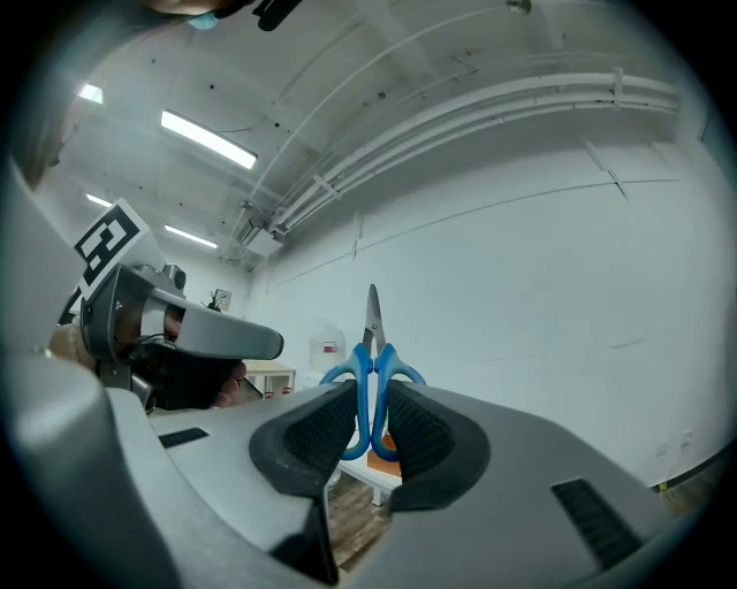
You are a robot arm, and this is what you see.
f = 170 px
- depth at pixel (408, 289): 1398 millimetres
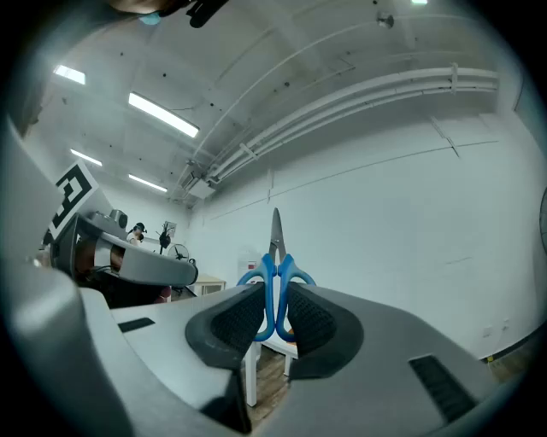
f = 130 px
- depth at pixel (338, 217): 1288 millimetres
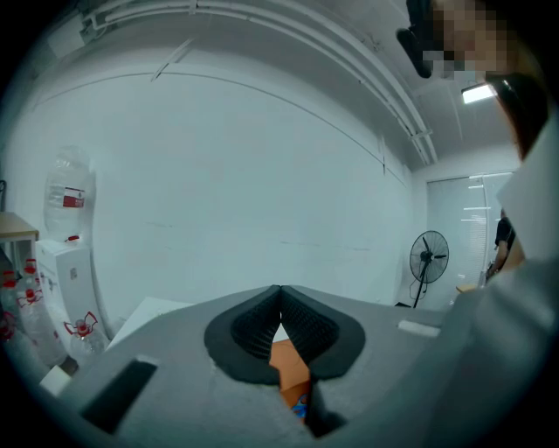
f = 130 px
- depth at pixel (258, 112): 774 millimetres
